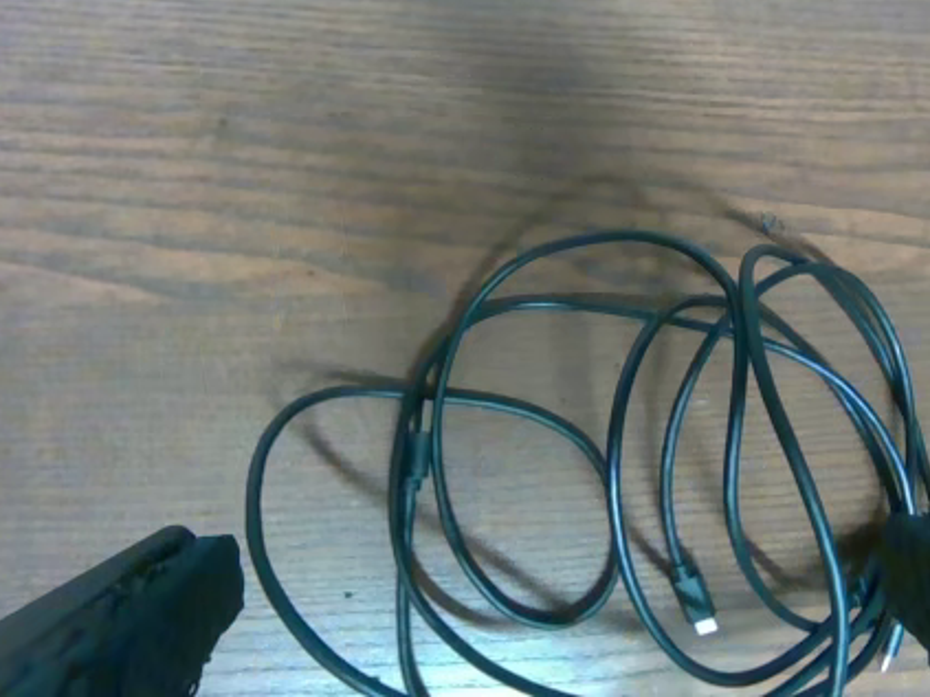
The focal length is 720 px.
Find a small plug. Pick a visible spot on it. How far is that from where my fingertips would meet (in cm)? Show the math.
Where the fingertips would meet: pixel (550, 555), depth ≈ 9.5 cm
Small plug: pixel (691, 588), depth ≈ 28.0 cm
Ahead = object depth - fingertip depth = 28.0 - 9.5 = 18.5 cm
Right of the fingertips ≈ 5.4 cm
Down from the fingertips ≈ 7.8 cm
Total distance = √(ahead² + right² + down²) = √(18.5² + 5.4² + 7.8²) = 20.8 cm
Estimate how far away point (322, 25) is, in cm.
31.4
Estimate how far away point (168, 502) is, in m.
0.26
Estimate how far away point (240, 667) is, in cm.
25.2
